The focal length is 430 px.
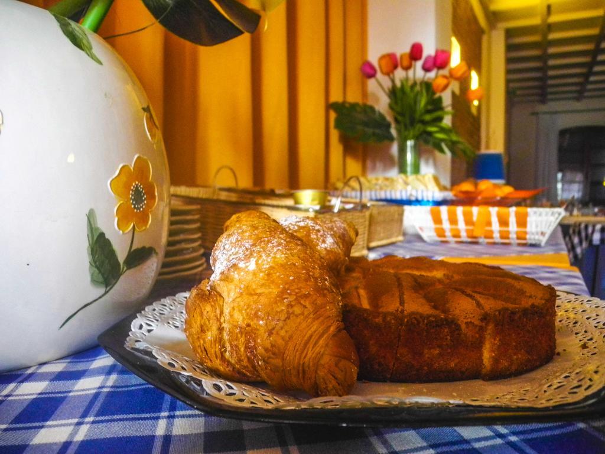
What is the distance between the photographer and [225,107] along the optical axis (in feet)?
5.26

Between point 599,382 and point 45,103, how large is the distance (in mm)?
461

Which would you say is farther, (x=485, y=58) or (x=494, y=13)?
(x=485, y=58)

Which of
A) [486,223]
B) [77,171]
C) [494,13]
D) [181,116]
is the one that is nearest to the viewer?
[77,171]

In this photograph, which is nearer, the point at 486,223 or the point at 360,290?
the point at 360,290

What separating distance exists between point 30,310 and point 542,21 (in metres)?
3.61

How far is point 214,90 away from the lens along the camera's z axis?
1547 mm

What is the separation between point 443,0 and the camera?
258 centimetres

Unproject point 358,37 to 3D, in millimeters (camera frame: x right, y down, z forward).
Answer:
(342, -1161, 2646)

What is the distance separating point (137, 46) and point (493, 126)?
5.18 m

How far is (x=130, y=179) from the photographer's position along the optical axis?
42cm

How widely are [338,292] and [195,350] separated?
0.12m

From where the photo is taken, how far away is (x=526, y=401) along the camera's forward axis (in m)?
0.27

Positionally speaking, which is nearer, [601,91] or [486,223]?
[486,223]

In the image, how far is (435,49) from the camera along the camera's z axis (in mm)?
2514

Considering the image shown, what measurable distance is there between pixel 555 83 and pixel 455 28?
3.31 meters

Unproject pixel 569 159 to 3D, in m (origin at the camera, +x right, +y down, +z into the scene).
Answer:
(5.61, -1.41, 9.05)

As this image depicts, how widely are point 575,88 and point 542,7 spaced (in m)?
2.34

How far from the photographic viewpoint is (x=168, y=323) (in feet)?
1.44

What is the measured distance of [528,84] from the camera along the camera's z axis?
20.0 feet

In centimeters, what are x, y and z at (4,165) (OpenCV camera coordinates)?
(-23, -5, 34)

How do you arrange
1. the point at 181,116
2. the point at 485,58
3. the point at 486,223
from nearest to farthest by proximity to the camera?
the point at 486,223, the point at 181,116, the point at 485,58

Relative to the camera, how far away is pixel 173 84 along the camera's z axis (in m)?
1.41
